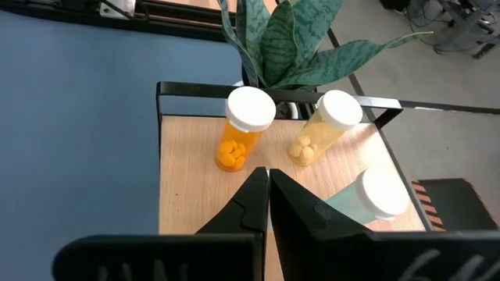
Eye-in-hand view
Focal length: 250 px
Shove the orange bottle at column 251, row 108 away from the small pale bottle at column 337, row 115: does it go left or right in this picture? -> left
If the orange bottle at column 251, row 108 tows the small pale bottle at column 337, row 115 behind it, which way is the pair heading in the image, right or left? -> left
